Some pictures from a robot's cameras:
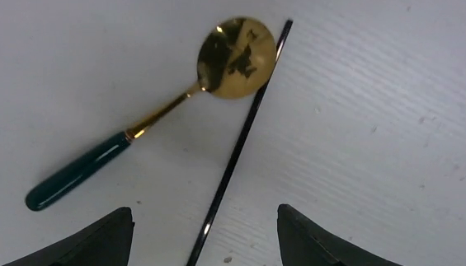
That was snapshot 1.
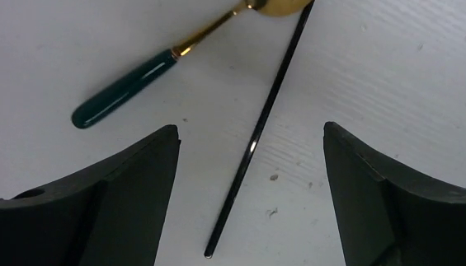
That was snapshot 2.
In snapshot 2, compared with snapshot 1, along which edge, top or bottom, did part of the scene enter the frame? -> Bottom.
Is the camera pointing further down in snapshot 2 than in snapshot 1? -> Yes.
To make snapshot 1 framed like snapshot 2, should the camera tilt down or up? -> Down.
